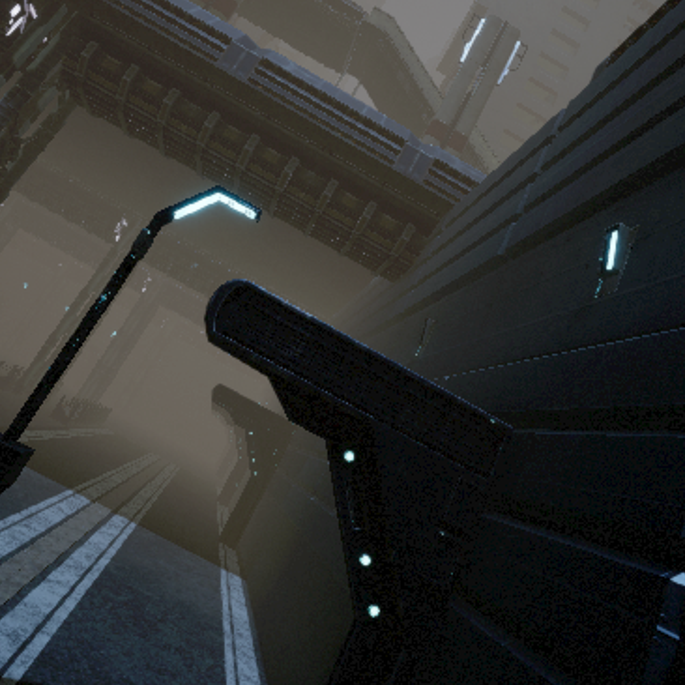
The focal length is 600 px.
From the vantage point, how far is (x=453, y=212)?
1650 cm

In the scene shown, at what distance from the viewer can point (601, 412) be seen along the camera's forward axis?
5.52 meters

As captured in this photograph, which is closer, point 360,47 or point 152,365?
point 360,47

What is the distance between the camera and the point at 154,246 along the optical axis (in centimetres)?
3578

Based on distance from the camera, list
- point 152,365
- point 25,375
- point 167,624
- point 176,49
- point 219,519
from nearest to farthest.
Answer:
1. point 167,624
2. point 176,49
3. point 219,519
4. point 25,375
5. point 152,365

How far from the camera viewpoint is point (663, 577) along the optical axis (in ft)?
13.2

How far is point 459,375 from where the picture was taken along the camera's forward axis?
9.48m

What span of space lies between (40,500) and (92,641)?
7.09 meters

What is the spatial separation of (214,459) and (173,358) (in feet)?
42.1

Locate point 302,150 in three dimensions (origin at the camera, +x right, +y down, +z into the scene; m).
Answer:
(-1.20, -5.78, 17.23)

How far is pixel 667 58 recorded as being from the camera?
7.72m

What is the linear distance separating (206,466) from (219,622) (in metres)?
44.8

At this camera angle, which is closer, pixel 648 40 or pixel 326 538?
pixel 648 40

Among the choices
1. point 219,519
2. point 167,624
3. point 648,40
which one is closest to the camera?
point 648,40

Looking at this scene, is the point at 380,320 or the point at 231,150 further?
the point at 380,320

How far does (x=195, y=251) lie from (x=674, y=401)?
1342 inches

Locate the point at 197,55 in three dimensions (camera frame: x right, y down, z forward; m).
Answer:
(-4.13, -8.21, 16.10)

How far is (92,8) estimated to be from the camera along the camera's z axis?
16.3m

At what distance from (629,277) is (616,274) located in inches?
11.9

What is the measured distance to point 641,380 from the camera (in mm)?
5129

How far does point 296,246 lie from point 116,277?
21.5m

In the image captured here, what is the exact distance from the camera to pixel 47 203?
117 ft

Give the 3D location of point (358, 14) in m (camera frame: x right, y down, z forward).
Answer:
(0.91, -19.00, 32.21)
